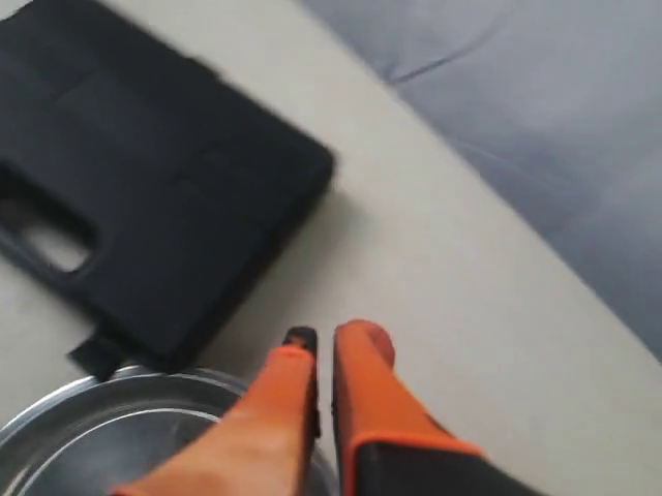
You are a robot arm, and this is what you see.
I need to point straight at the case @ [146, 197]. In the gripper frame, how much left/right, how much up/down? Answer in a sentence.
It's 12.2 cm left and 3.2 cm down.
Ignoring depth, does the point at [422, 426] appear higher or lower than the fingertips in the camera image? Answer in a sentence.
In the camera image, the point at [422, 426] appears lower than the fingertips.
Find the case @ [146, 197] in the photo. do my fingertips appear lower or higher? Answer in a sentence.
The fingertips are lower in the photo.
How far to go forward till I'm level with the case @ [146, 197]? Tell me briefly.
The case @ [146, 197]: 23.5 cm.
